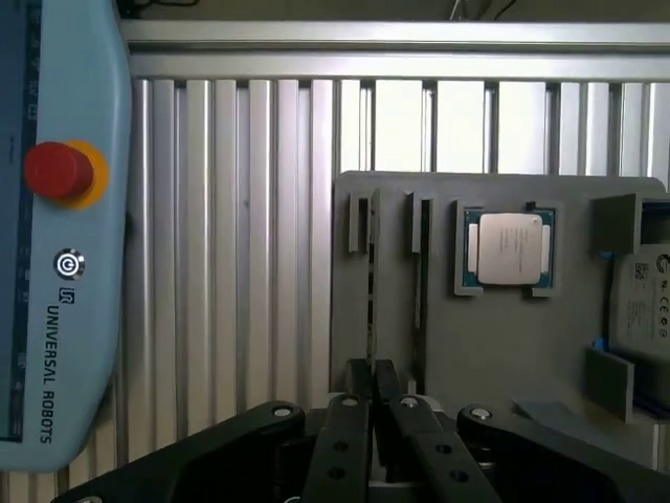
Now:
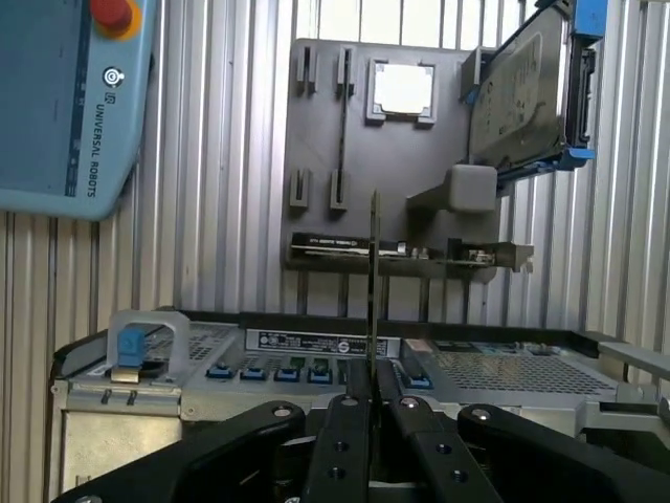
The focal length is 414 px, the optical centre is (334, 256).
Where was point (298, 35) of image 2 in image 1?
[344, 162]
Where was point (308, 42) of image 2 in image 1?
[360, 177]
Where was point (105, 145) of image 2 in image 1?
[62, 366]
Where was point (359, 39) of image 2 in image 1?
[434, 164]
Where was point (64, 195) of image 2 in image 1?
[7, 438]
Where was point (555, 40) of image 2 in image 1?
out of view
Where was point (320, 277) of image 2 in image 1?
out of view
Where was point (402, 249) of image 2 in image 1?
out of view
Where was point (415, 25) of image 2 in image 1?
[515, 141]
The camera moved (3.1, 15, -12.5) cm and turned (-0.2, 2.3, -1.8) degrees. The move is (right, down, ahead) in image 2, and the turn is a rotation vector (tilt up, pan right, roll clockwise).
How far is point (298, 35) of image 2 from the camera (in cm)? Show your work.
Same point in image 1: (344, 162)
Lens distortion: small
Corrected for the turn = (344, 162) rotated by (0.2, -2.3, 1.8) degrees = (330, 161)
Disparity in y = 161 - 35 = 126 px
Pixels from centre = 161 - 256 = -95 px
Depth = (focal length * move down - pixels from centre * move ahead) / disparity = (414 * 15 - (-95) * (-12.5)) / 126 = (6210 - 1187.5) / 126 = 5022.5 / 126 = 39.9 cm
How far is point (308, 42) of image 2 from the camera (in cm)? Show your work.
Same point in image 1: (360, 177)
Lens distortion: small
Corrected for the turn = (360, 177) rotated by (0.2, -2.3, 1.8) degrees = (346, 176)
Disparity in y = 176 - 42 = 134 px
Pixels from centre = 176 - 256 = -80 px
Depth = (focal length * move down - pixels from centre * move ahead) / disparity = (414 * 15 - (-80) * (-12.5)) / 134 = (6210 - 1000) / 134 = 5210 / 134 = 38.9 cm
